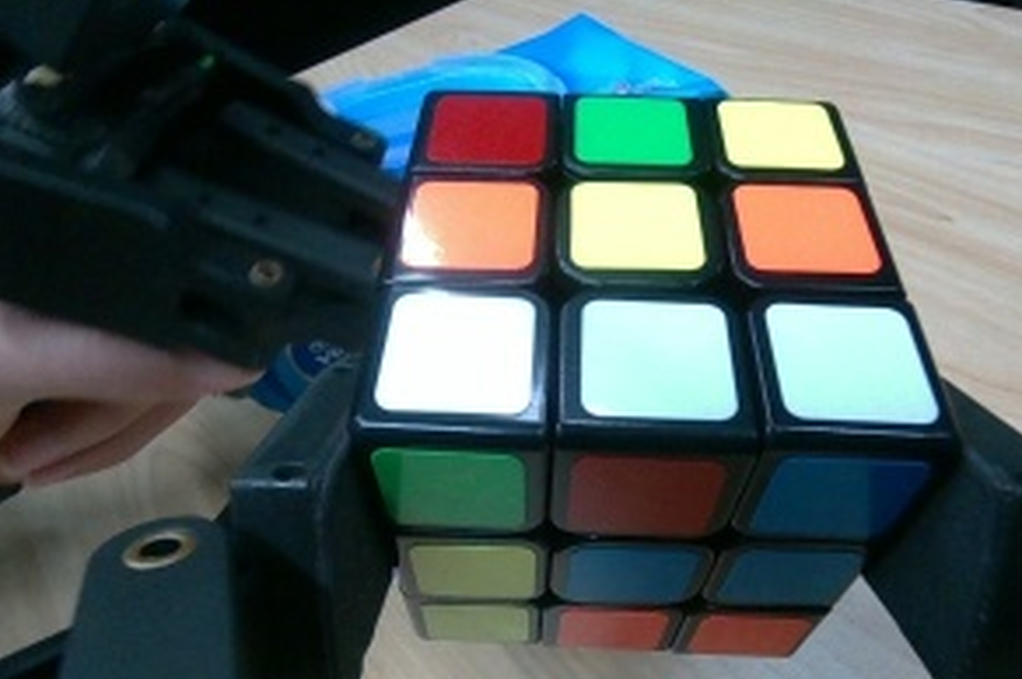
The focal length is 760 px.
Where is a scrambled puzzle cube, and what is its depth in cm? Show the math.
Pixel: (656, 425)
Edge pixels: (370, 366), (936, 381)
Apparent span = √((936 - 370)² + (381 - 366)²) = 566 px
Physical span ≈ 5.4 cm
Distance = focal length × physical span / apparent span = 760 × 5.4 / 566 = 7.3 cm
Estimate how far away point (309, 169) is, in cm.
15.4
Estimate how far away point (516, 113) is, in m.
0.091
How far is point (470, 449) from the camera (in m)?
0.070
